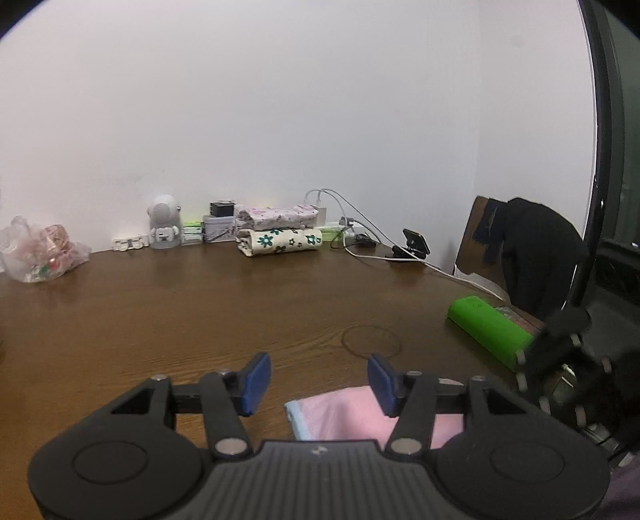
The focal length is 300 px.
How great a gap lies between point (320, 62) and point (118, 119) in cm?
59.8

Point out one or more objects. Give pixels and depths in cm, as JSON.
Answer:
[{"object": "green roll", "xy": [490, 327], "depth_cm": 36.4}]

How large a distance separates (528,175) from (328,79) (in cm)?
88.7

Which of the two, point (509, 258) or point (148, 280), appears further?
point (509, 258)

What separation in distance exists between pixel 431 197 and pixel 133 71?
1130mm

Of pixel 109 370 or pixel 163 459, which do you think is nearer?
pixel 163 459

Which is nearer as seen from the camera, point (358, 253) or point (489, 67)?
point (358, 253)

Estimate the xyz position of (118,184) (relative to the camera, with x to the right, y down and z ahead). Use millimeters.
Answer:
(-519, -268, 600)

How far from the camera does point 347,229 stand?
825 millimetres

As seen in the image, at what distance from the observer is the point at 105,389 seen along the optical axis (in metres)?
0.233

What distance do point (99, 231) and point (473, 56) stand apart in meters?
1.644

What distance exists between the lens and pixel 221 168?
72.4cm

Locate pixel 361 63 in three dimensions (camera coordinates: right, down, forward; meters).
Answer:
(0.135, -0.736, 0.761)

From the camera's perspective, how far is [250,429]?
0.742 ft

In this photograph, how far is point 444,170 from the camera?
1.093 m

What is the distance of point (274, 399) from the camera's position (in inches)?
10.40

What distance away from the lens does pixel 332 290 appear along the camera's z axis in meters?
0.500

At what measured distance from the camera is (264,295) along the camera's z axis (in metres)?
0.463
